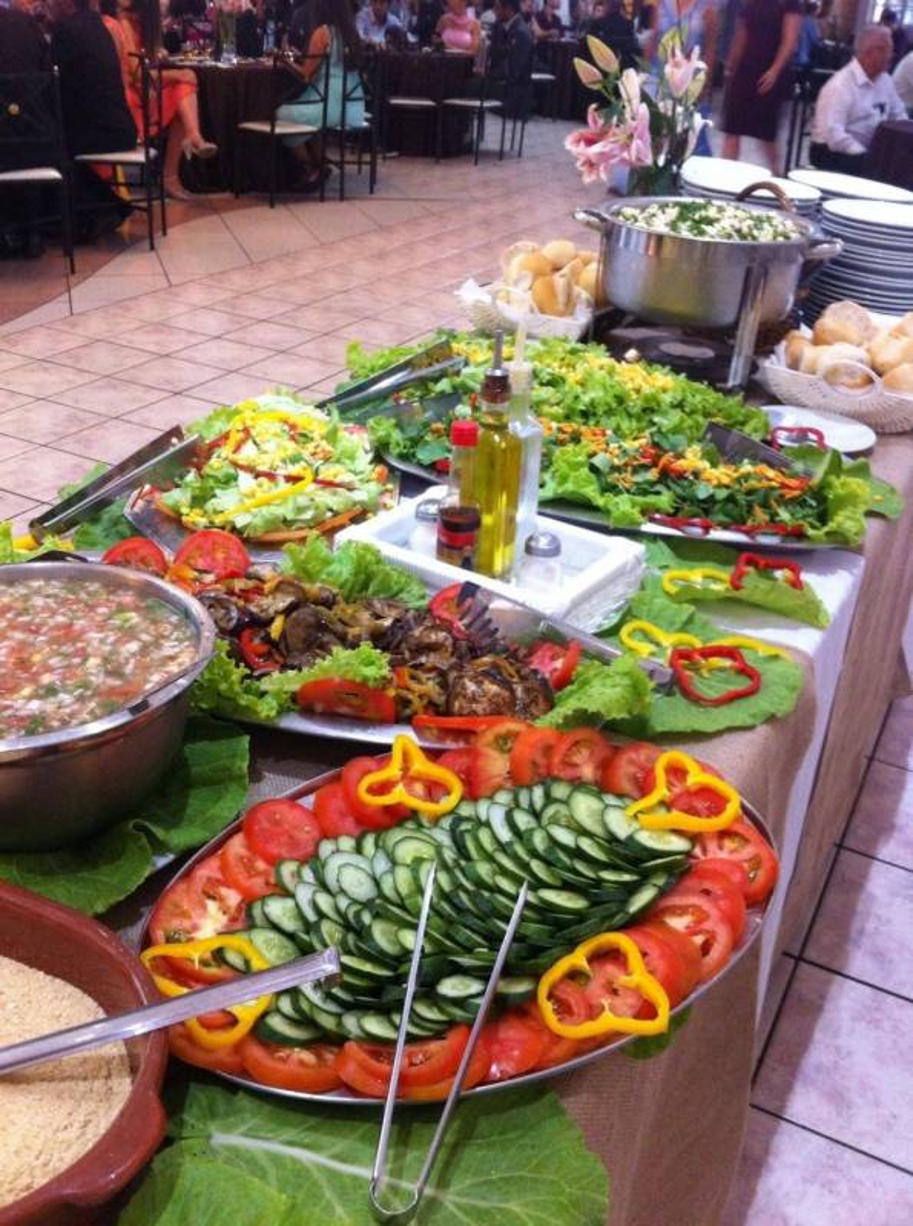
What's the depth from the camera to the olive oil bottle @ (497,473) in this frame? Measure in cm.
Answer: 192.7
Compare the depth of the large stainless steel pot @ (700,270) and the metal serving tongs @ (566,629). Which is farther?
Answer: large stainless steel pot
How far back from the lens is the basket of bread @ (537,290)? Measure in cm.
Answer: 295.8
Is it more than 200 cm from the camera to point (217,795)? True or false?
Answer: False
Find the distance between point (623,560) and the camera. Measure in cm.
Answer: 195.6
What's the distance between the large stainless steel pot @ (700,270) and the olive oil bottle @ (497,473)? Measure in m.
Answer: 0.816
